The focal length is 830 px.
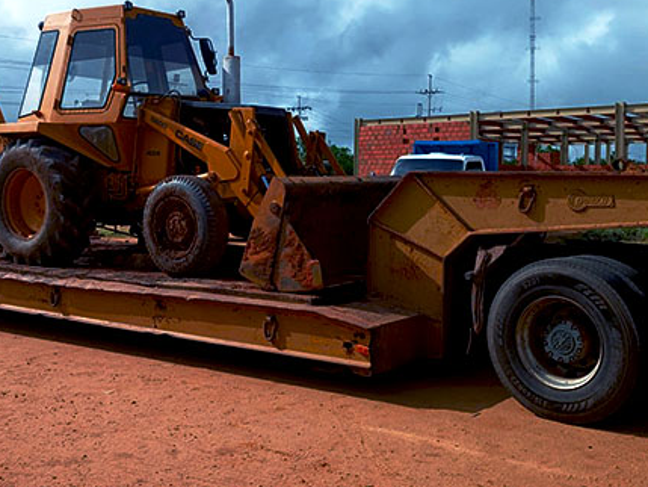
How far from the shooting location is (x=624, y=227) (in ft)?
16.5

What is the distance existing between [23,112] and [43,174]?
112 centimetres

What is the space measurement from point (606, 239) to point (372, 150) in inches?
779

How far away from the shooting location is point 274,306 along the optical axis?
20.1 ft

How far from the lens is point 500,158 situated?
22.7m

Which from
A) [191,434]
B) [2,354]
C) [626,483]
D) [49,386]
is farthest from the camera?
[2,354]

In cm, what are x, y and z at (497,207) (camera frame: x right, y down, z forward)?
(117, -24, 558)

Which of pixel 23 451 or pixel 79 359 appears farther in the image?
pixel 79 359

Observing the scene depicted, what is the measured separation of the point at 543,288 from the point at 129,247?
5.78m

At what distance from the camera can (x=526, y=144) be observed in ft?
75.4

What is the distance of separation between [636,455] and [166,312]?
382 cm

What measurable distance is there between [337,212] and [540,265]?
2.01 m

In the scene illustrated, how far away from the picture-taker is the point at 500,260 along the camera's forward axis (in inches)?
223

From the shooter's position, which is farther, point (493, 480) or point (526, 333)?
point (526, 333)

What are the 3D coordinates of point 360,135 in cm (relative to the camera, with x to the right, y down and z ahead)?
(114, -338, 2584)

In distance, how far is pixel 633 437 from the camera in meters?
4.92

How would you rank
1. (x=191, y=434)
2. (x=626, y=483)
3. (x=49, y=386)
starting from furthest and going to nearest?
(x=49, y=386) > (x=191, y=434) > (x=626, y=483)

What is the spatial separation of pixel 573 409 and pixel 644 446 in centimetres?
47

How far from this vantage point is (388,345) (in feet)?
18.8

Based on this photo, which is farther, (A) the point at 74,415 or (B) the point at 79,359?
(B) the point at 79,359

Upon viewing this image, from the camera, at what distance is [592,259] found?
515cm

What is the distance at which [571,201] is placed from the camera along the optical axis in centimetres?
522

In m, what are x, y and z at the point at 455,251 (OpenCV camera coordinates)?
(0.93, 0.06, 5.86)
